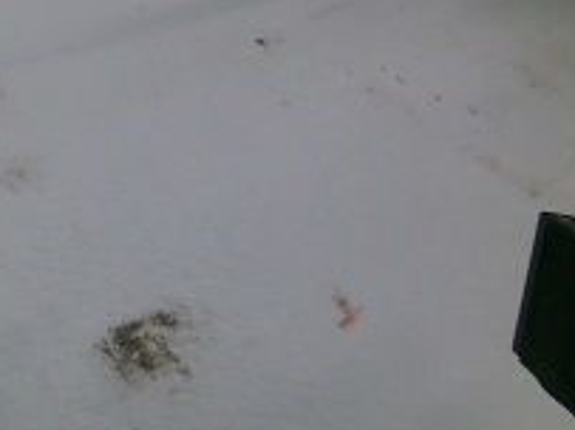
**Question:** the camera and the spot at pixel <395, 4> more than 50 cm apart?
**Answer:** no

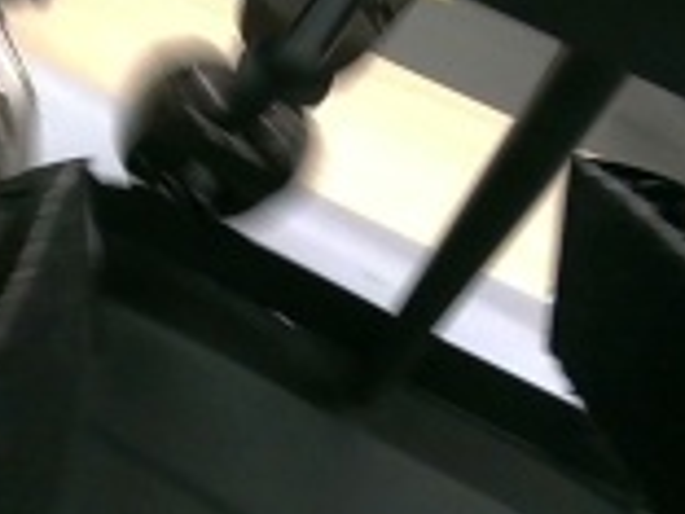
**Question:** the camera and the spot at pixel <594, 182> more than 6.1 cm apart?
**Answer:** yes

